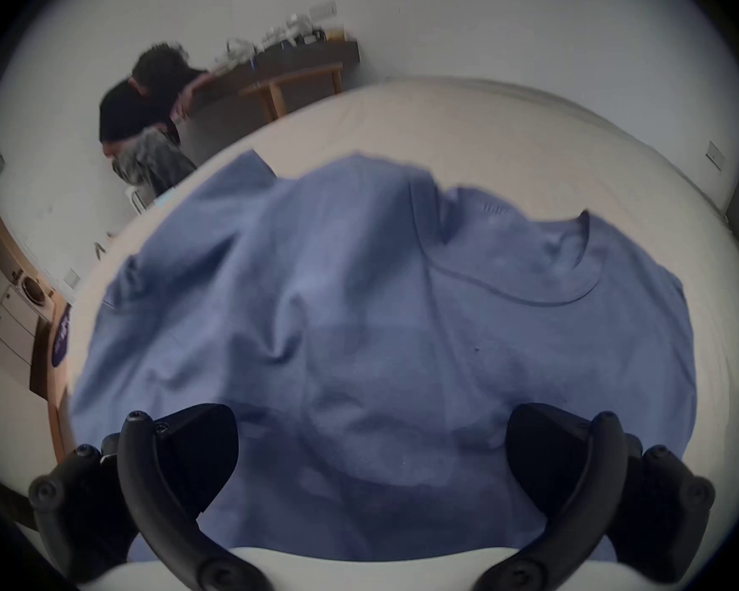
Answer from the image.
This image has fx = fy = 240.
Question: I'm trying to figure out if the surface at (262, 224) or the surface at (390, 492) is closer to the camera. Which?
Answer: the surface at (390, 492)

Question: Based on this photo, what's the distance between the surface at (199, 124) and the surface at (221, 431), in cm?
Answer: 185.1 centimetres

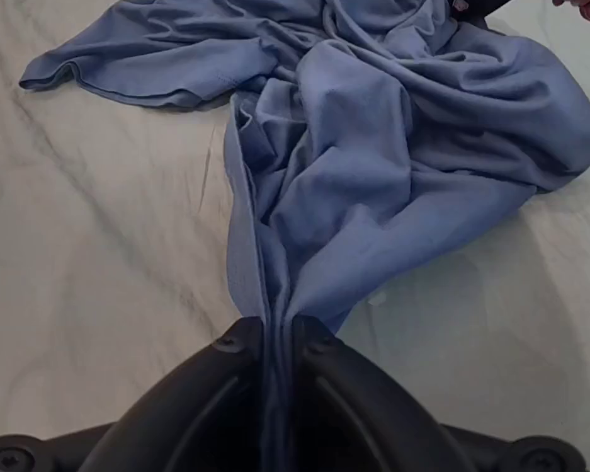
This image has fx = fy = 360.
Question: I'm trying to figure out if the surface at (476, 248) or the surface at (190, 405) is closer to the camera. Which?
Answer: the surface at (190, 405)

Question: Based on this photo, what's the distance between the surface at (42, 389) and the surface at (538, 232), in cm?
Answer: 30.3 centimetres

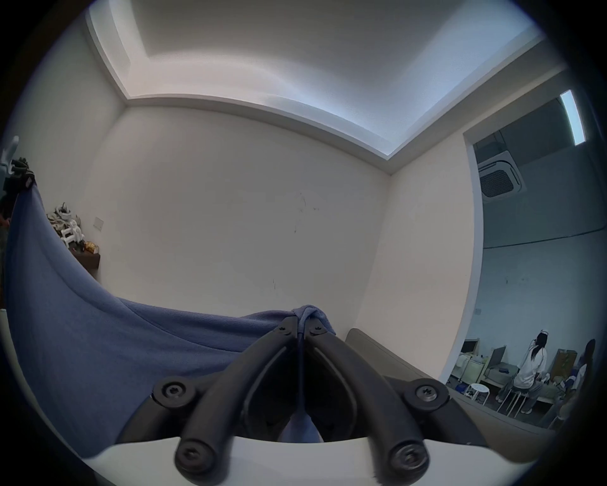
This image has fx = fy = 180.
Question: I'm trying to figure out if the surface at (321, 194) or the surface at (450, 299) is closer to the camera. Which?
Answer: the surface at (450, 299)

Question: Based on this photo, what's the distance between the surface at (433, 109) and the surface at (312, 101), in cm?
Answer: 104.9 centimetres

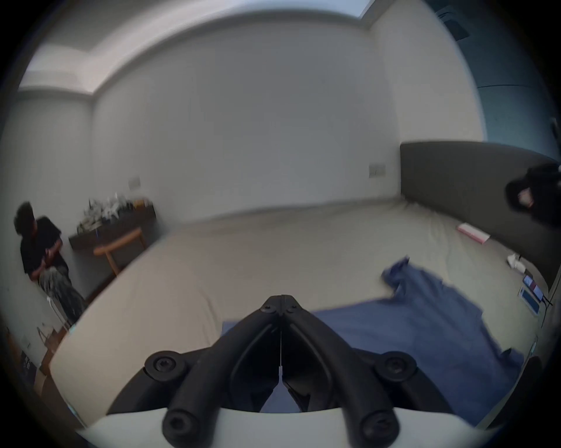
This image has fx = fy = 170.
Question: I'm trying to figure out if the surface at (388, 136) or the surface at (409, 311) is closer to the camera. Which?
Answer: the surface at (409, 311)

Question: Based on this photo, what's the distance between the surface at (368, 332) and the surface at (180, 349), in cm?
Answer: 43.8 centimetres

